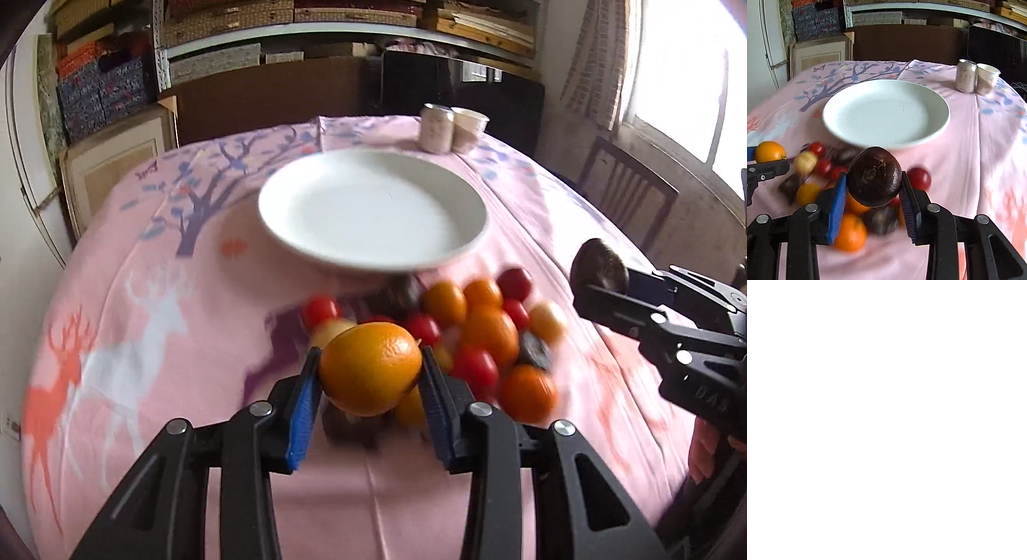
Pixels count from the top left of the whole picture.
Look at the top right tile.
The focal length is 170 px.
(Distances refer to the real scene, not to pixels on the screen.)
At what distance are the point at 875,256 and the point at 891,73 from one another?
1.795 ft

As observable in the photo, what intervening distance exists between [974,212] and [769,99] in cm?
62.4

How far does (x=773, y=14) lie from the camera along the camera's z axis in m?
0.912

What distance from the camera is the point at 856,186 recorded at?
4.56 inches

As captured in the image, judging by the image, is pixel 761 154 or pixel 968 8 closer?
pixel 761 154

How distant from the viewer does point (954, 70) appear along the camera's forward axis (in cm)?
58.6

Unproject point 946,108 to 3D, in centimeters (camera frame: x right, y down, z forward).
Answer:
(12.1, -6.2, 32.4)

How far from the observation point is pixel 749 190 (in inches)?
3.90

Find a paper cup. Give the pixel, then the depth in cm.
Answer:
(987, 79), 39.7 cm

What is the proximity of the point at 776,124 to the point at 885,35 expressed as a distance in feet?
3.547

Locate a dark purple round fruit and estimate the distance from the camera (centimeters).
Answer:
(874,176), 11.6 centimeters

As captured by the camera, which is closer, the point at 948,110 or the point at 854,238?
the point at 854,238

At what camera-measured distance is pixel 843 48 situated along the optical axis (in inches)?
45.59

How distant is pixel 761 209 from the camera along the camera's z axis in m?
0.189

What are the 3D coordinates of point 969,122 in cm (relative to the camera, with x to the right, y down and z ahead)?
(18.4, -3.8, 34.3)

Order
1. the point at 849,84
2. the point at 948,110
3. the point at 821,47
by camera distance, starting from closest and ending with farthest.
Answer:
the point at 948,110
the point at 849,84
the point at 821,47

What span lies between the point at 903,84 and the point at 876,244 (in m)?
0.371

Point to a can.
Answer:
[966, 75]

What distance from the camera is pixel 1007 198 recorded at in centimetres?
19.6

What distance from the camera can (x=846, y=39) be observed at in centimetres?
112.0
